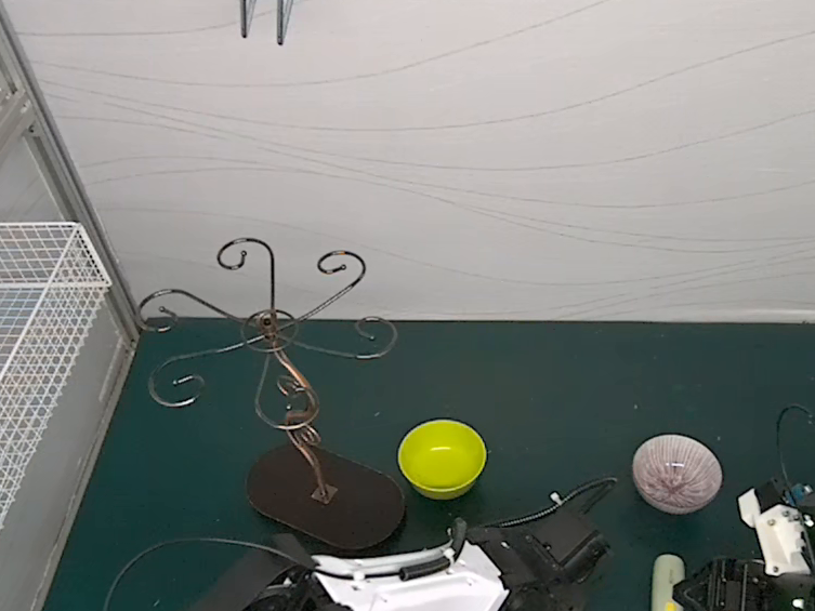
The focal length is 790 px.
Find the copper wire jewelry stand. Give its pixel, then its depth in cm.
(286, 486), 101.9 cm
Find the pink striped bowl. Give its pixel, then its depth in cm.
(678, 475), 104.6 cm
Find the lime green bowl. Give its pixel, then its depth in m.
(443, 459), 1.052 m
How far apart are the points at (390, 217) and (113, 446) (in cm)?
50.0
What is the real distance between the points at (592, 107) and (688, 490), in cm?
50.3
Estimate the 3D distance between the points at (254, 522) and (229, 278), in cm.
34.0
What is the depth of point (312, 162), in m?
1.053
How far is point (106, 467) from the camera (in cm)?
107.1
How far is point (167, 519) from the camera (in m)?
1.017
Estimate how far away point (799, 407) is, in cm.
114.2
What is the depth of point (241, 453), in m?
1.086
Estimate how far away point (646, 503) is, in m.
0.996
